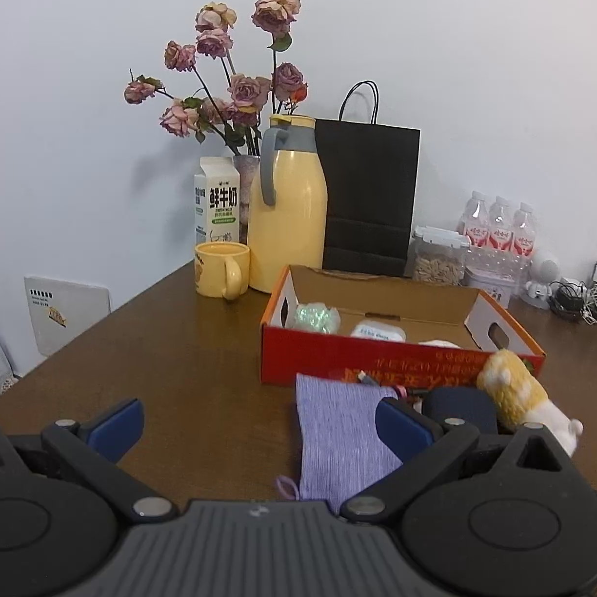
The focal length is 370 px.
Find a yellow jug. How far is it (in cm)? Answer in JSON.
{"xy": [288, 197], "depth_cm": 57.3}
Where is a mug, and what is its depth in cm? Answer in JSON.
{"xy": [220, 263], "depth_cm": 58.3}
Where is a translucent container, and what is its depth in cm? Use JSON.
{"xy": [440, 249], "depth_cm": 64.2}
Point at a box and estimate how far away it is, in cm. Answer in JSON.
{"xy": [467, 318], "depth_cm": 53.7}
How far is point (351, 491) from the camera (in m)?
0.226
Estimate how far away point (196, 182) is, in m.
0.706
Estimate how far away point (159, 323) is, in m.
0.519
